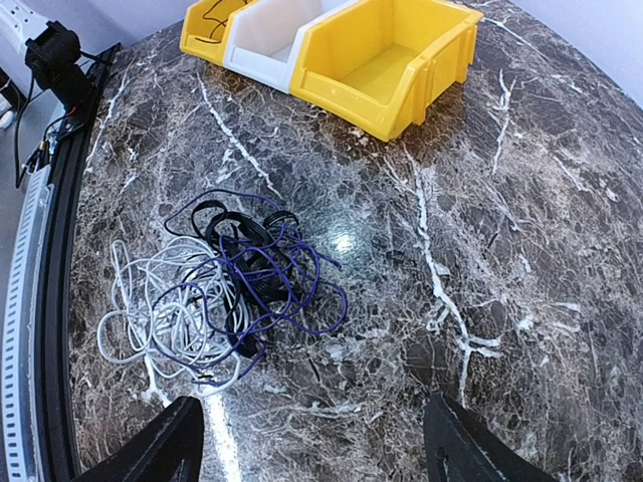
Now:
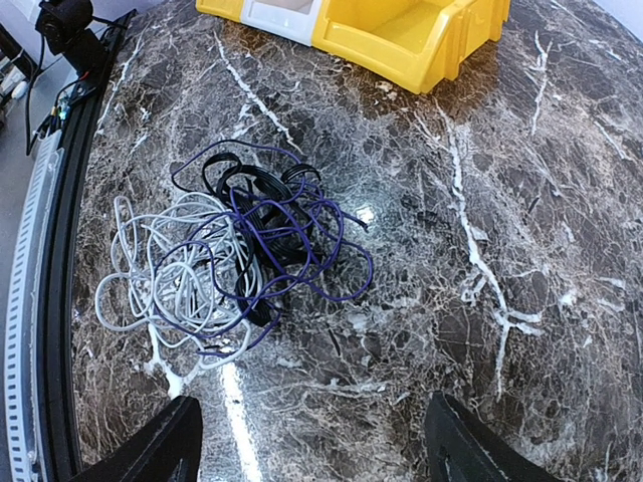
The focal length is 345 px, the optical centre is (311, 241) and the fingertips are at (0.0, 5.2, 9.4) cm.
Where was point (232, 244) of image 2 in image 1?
[220, 284]
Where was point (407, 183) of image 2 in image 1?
[377, 225]
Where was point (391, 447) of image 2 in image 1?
[368, 460]
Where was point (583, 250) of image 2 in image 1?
[539, 279]
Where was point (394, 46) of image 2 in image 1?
[365, 97]
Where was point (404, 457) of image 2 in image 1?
[380, 469]
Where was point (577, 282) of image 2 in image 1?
[533, 308]
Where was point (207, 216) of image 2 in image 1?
[196, 257]
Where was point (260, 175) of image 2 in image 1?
[244, 221]
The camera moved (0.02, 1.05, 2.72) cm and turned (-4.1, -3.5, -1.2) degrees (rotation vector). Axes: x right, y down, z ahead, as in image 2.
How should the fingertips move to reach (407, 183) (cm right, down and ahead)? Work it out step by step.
Match in image 1: (377, 225)
Lens distortion: too large to triangulate
Depth ≈ 23.3 cm
Right of the camera ≈ 6.7 cm
Down from the camera ≈ -4.1 cm
From the fingertips = (right, down, depth) - fingertips = (6.7, -4.1, 23.3) - (0.0, 5.2, 9.4) = (6.7, -9.3, 13.9) cm
Between the fingers? no
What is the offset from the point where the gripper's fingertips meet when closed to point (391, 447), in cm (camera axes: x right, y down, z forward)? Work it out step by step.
Match in image 1: (368, 460)
Lens distortion: too large to triangulate
Depth ≈ 16.8 cm
Right of the camera ≈ 4.5 cm
Down from the camera ≈ 11.6 cm
From the fingertips = (right, down, depth) - fingertips = (4.5, 11.6, 16.8) - (0.0, 5.2, 9.4) = (4.5, 6.4, 7.4) cm
Between the fingers? no
